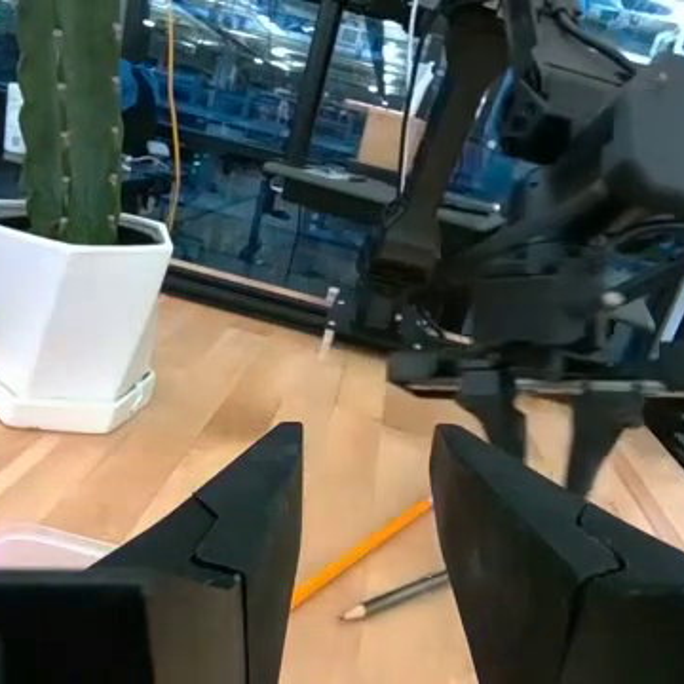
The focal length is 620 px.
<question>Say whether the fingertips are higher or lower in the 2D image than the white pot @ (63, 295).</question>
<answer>The fingertips are lower in the 2D image.</answer>
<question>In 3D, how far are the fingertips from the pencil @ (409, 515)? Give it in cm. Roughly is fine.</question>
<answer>Close to 34 cm.</answer>
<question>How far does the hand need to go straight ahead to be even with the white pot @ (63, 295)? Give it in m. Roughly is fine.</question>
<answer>Looks like 0.28 m.</answer>
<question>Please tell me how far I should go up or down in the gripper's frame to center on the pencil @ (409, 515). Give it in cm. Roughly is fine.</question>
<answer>In the gripper frame, the vertical correction needed to align with the pencil @ (409, 515) is 20 cm down.</answer>
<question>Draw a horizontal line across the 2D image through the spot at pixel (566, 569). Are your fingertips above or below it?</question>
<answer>In the 2D image, the fingertips are above the spot at pixel (566, 569).</answer>
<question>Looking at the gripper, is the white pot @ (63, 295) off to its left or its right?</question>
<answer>Left, that's it.</answer>
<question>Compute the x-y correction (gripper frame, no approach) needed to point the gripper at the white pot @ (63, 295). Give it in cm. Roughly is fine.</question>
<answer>The gripper should go 17 cm left and 4 cm down.</answer>
